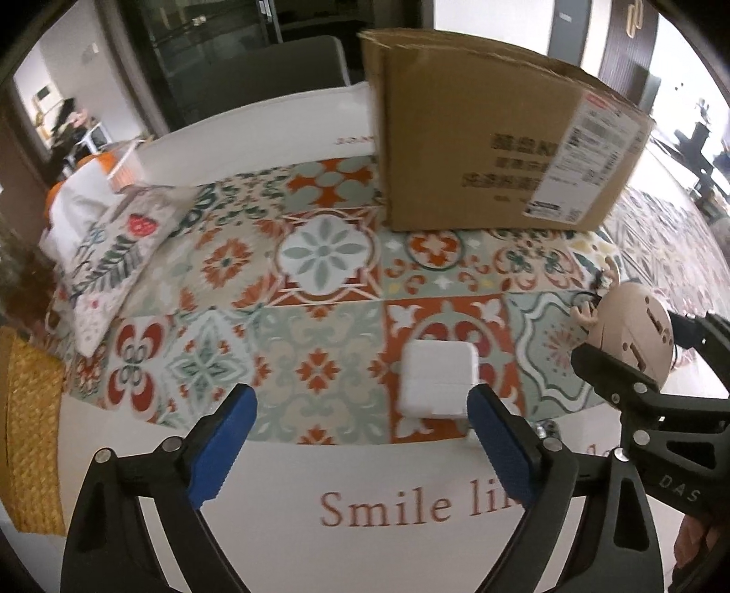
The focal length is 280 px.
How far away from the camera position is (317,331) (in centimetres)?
19.8

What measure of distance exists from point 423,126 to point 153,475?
0.202 meters

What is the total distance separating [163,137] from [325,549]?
2.560 feet

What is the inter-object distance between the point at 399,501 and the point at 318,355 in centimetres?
11.2

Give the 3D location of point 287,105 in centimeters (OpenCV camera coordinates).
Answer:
(-13.7, -37.6, 40.2)

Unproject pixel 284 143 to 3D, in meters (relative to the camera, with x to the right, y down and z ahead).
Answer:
(-0.105, -0.229, 0.326)

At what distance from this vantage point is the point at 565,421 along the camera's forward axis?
15.0cm

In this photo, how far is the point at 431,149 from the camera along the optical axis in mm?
153

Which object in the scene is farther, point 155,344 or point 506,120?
point 155,344

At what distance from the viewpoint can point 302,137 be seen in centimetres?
33.0

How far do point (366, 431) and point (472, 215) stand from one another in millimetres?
182

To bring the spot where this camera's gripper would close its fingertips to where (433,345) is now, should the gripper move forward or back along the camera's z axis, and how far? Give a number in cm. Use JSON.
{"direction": "forward", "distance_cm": 2.7}

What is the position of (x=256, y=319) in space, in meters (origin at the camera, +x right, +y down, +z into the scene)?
(-0.081, 0.007, 0.206)

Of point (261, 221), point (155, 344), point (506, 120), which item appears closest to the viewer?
point (506, 120)

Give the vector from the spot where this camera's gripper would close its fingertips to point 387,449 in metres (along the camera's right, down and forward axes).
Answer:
(0.016, 0.052, 0.028)

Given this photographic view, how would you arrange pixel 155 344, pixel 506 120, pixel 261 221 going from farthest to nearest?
pixel 261 221, pixel 155 344, pixel 506 120

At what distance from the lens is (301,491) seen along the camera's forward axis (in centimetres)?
14.9

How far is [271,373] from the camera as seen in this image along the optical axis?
18.6 cm

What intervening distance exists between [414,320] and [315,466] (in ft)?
0.392

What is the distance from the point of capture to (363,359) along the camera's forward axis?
18.6 centimetres

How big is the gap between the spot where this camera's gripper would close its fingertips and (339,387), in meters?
0.053

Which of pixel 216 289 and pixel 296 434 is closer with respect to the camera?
pixel 296 434

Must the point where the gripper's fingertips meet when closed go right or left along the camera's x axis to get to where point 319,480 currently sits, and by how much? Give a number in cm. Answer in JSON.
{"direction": "left", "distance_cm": 2.7}

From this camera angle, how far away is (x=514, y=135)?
0.136 meters

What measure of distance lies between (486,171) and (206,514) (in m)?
0.318

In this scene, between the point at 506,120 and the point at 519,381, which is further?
the point at 519,381

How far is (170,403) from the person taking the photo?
0.179 meters
